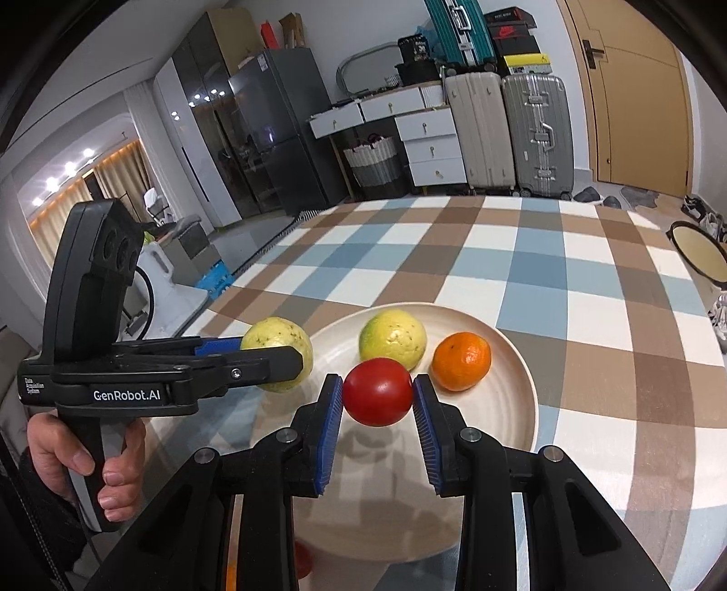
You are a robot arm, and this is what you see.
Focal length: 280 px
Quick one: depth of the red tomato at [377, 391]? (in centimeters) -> about 11.6 centimeters
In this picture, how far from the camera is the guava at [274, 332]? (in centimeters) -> about 16.2 centimeters
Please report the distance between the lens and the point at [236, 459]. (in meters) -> about 0.070 meters
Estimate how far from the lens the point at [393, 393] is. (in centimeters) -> about 11.6 centimeters
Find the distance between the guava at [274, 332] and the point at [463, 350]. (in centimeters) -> about 12.2 centimeters
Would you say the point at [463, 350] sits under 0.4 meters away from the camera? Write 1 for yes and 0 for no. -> 1
